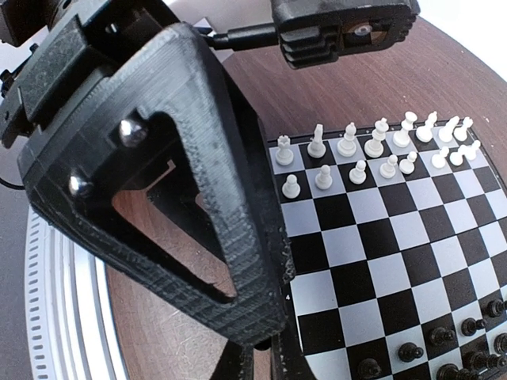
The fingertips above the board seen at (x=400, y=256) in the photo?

No.

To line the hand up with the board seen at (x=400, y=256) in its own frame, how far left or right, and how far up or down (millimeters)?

Right: 115 millimeters; down: 43 millimeters.

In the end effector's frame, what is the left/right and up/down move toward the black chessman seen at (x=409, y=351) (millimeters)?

Right: 109 millimeters; down: 82 millimeters.

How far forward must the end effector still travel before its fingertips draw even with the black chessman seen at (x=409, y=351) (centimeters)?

2.7 centimeters.

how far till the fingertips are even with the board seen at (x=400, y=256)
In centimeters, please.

9.4 centimeters.

